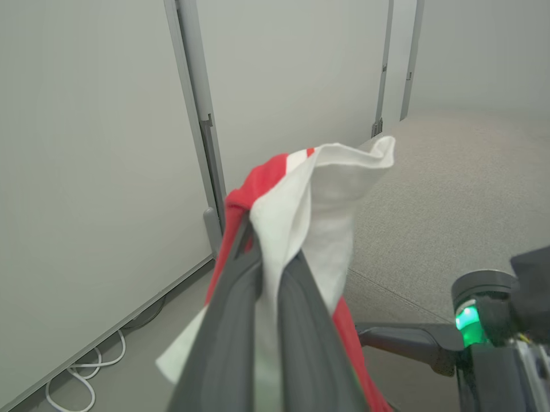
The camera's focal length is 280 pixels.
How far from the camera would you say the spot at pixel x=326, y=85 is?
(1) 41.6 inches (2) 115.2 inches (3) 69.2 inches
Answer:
1
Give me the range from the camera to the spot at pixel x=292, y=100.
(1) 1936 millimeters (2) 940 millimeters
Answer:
2
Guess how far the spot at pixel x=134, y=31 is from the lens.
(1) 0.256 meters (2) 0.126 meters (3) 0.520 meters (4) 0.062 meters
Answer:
3
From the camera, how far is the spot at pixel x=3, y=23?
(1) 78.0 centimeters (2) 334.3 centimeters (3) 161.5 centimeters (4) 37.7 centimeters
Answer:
4
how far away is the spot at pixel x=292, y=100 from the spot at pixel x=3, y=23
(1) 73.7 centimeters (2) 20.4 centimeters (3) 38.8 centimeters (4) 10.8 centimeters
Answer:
1
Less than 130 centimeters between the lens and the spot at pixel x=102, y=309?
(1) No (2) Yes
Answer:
2
